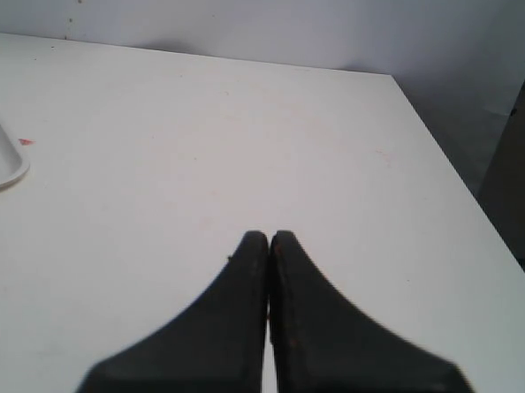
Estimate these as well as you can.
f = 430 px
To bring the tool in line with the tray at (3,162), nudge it left.
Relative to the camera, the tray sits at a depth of 41.1 cm.
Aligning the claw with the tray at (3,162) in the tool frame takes 24.0 cm to the left and 7.0 cm down.
